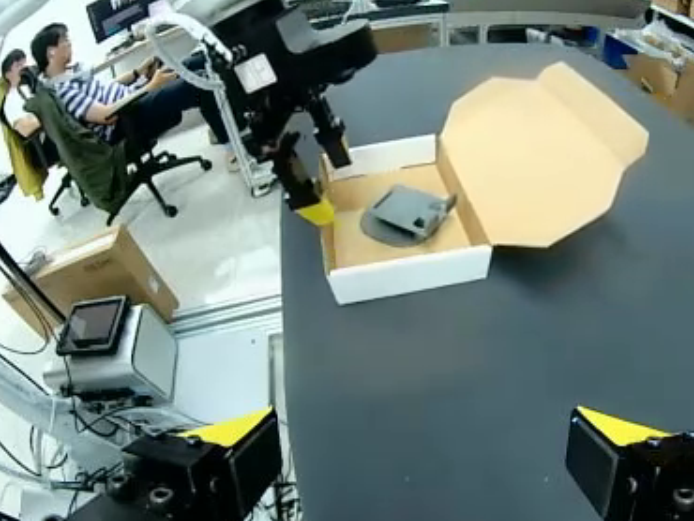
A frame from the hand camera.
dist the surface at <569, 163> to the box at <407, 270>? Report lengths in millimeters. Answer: Around 177mm
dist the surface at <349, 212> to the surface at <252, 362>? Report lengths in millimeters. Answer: Around 823mm
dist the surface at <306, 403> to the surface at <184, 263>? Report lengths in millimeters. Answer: Around 1479mm
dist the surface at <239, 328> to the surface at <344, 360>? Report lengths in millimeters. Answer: Around 981mm
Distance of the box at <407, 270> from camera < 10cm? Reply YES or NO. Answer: NO
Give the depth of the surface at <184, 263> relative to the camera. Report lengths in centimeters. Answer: Around 161.3cm
